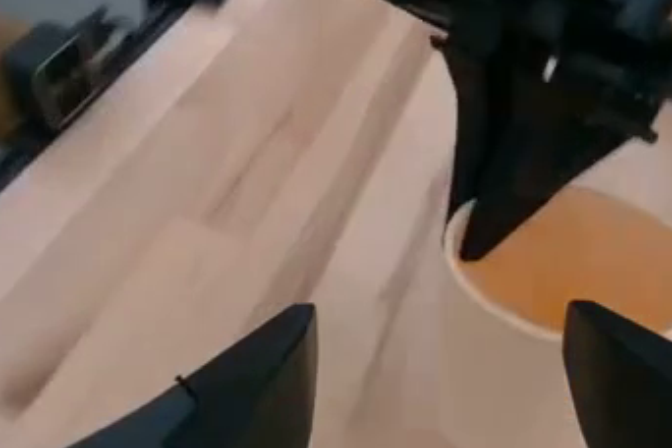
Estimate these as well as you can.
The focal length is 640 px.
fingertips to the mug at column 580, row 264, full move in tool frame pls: Shift 2.7 inches right, 1.9 inches down and 5.1 inches forward.
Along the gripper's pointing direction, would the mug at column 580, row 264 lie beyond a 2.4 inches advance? yes
